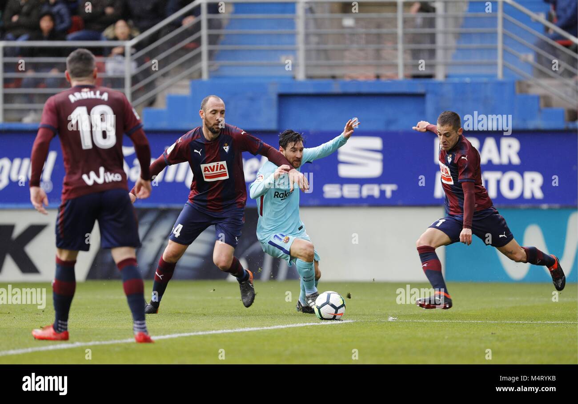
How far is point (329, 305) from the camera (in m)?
8.359
